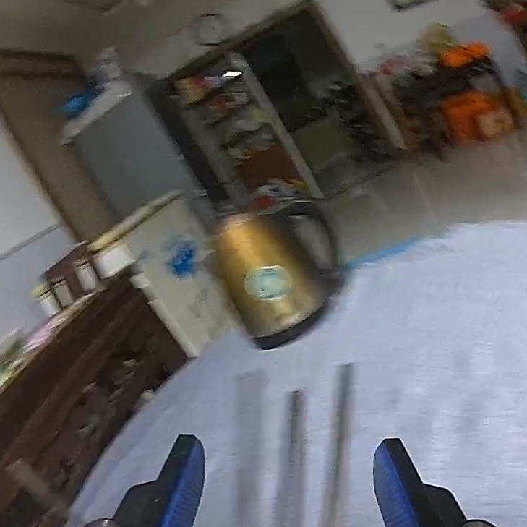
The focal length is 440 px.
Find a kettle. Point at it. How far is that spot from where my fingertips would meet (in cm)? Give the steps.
Where the fingertips would meet: at (288, 451), depth: about 12.9 cm
Kettle: at (278, 291), depth: about 66.3 cm
Forward = object depth - fingertip depth = 66.3 - 12.9 = 53.4 cm
Right of the fingertips: about -1.0 cm
Down from the fingertips: about -9.2 cm
Distance = sqrt(forward^2 + right^2 + down^2) = sqrt(53.4^2 + (-1.0)^2 + (-9.2)^2) = 54.2 cm
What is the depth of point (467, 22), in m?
3.425
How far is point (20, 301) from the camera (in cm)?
187.4
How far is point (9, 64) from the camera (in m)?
2.275
